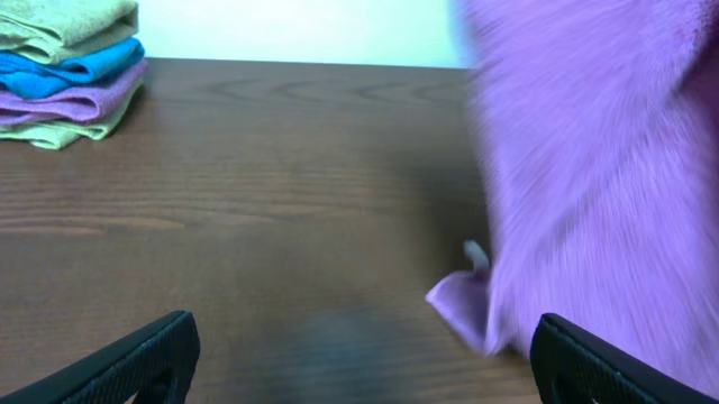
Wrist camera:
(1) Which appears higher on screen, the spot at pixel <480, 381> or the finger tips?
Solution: the finger tips
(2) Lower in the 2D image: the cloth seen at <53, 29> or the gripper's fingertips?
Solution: the gripper's fingertips
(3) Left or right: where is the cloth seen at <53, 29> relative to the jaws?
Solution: left
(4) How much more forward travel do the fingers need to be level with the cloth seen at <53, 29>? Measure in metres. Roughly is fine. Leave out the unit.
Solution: 0.26
